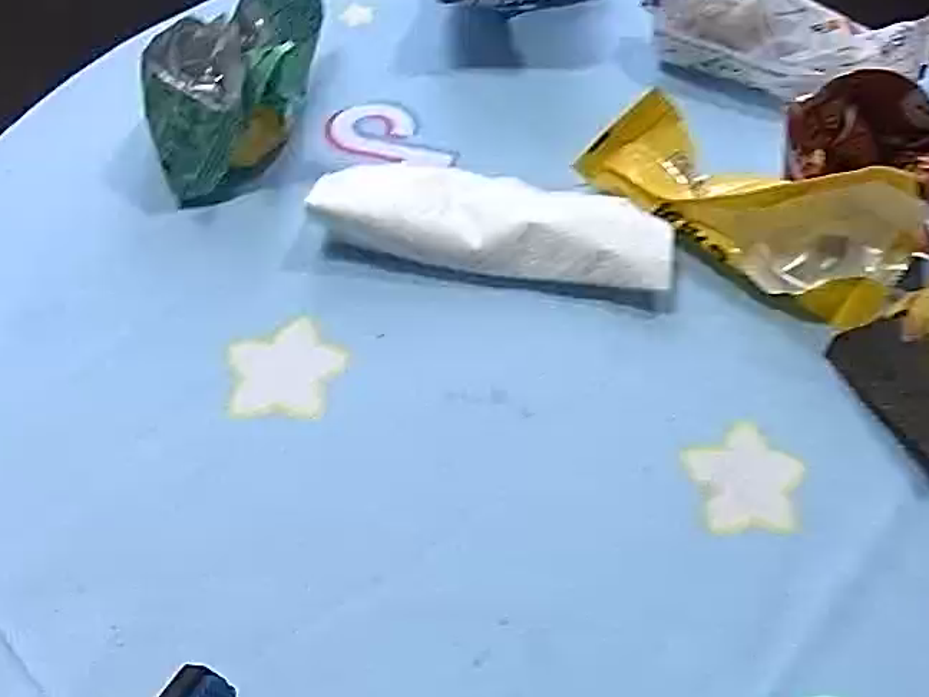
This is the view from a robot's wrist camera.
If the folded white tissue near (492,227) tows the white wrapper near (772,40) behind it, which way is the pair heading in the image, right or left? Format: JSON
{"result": "left"}

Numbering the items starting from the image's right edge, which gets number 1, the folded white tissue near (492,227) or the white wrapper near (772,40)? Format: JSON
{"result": "the white wrapper"}

